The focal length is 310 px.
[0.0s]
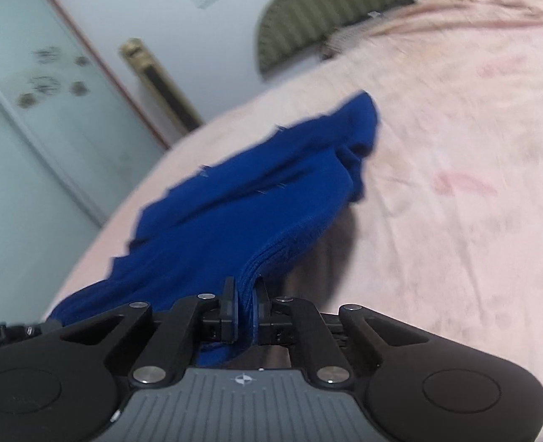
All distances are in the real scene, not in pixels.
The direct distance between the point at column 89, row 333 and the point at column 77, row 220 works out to 1.249 m.
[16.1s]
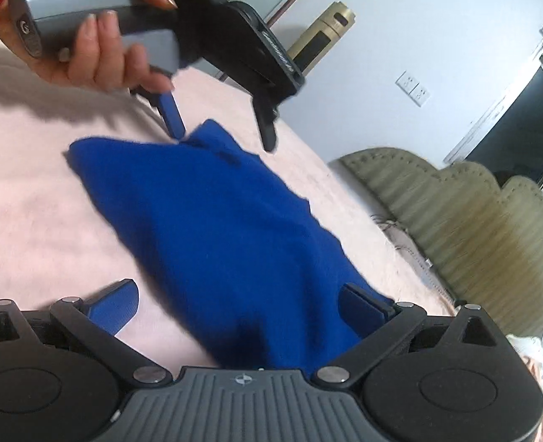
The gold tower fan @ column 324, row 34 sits 1.125 m from the camera.
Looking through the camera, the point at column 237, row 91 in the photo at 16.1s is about 0.663 m away.
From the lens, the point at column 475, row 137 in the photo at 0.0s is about 0.247 m away.
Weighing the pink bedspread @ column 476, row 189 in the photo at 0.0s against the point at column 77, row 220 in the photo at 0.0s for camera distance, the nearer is the pink bedspread @ column 476, row 189 in the photo at 0.0s.
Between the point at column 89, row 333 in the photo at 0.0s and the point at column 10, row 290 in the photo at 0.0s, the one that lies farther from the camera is the point at column 10, row 290 in the photo at 0.0s.
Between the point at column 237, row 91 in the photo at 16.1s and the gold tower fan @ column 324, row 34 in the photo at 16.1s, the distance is 0.736 m.
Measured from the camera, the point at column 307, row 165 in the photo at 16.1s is 0.624 m away.
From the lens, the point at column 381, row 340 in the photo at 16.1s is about 0.073 m away.
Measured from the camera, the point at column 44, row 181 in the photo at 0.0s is 0.987 m away.
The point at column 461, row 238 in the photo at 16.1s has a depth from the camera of 1.406 m.
